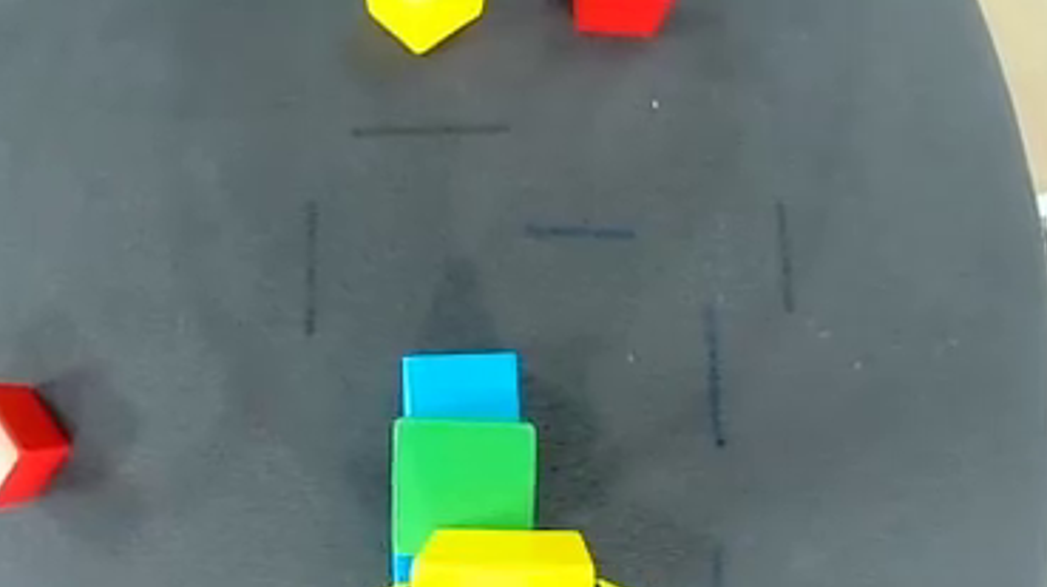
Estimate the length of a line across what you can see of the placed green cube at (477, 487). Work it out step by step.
Physical size ≈ 3.0 cm
Edges: (392, 487), (534, 487)
Size in the image = 534 - 392 = 142 px
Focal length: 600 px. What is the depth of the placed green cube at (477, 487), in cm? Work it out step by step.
Depth = focal length · physical size / size in the image = 600 · 3.0 / 142 = 12.7 cm
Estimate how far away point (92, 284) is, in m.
0.17
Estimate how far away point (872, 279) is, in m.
0.20
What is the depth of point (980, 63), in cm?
21.8
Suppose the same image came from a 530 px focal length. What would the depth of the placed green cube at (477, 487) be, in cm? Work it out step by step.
Depth = focal length · physical size / size in the image = 530 · 3.0 / 142 = 11.2 cm
